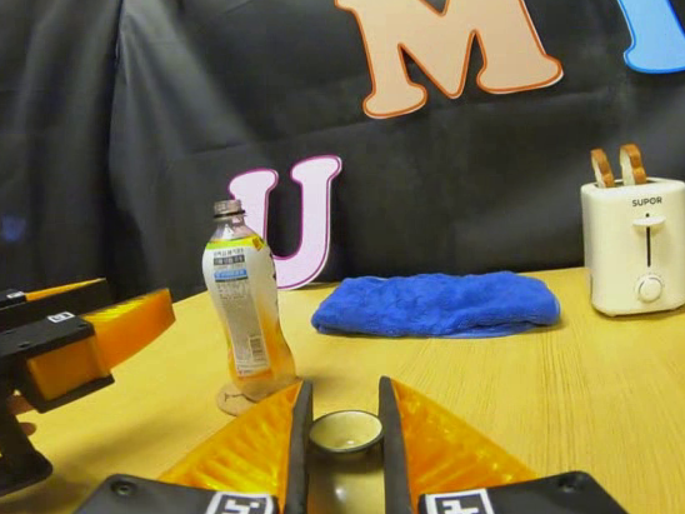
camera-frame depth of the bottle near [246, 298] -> 32.3 centimetres
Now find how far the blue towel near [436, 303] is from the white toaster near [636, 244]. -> 26.6 centimetres
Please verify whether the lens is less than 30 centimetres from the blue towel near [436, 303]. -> no
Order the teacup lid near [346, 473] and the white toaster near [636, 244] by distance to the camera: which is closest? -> the teacup lid
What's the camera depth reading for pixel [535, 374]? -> 33.0 centimetres
